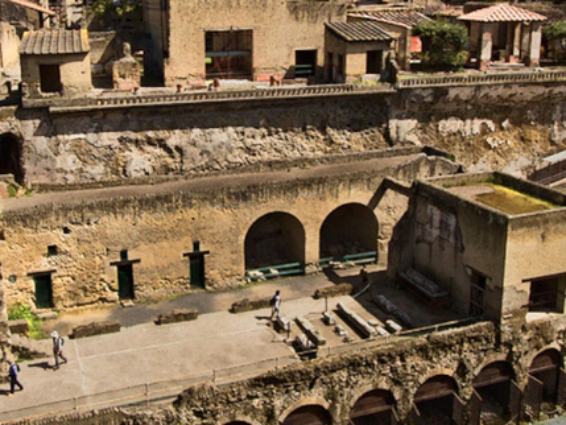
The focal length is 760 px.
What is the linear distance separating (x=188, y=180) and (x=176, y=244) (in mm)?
2717

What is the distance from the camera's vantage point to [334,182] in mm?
24482

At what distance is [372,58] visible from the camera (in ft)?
108

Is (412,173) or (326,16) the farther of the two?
(326,16)

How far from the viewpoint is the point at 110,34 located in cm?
3556

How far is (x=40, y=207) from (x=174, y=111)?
8.43 m

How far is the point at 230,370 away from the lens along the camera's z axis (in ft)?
60.3

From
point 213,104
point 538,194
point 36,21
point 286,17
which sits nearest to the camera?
point 538,194

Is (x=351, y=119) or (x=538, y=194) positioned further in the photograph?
(x=351, y=119)

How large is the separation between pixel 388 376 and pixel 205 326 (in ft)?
17.3

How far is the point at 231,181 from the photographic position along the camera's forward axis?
954 inches

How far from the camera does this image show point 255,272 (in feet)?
81.1

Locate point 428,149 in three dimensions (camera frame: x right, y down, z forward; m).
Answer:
(5.69, -2.48, 30.03)

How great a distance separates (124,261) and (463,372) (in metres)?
10.1

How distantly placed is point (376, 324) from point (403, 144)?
12.4 meters

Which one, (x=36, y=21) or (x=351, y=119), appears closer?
(x=351, y=119)

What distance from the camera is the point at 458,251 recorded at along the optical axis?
22.3 m

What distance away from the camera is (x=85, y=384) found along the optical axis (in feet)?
59.5

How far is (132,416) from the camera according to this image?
1694 cm

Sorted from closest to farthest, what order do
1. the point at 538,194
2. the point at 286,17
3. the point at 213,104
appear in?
1. the point at 538,194
2. the point at 213,104
3. the point at 286,17

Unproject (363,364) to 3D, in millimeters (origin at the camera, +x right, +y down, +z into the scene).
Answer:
(2003, 3811, 19395)

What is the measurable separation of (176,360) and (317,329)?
4291mm

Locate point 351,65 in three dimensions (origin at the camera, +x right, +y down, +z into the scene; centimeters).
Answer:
(294, -632, 3243)
